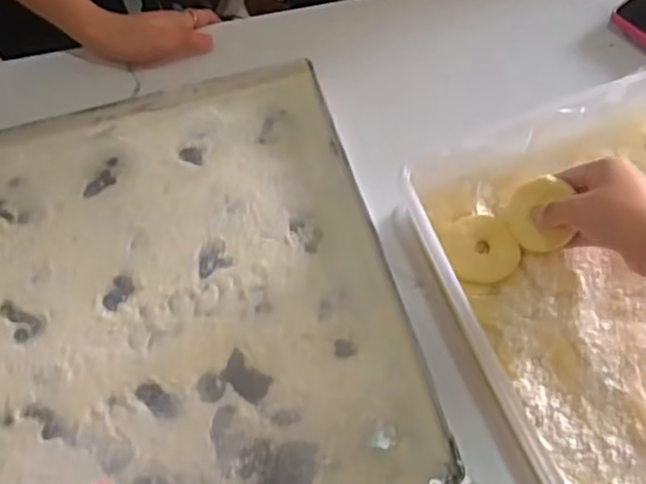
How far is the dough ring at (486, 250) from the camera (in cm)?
53.4
